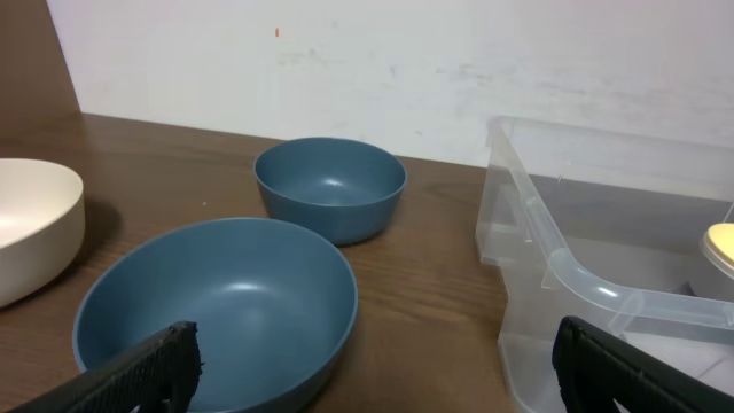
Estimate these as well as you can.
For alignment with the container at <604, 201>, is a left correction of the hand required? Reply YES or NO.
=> NO
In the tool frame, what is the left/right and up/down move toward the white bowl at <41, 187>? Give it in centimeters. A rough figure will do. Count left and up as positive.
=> (+31, -6)
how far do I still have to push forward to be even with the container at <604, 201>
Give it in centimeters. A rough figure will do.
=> 31
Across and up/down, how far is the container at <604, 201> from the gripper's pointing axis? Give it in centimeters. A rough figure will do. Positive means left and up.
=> (-27, -11)
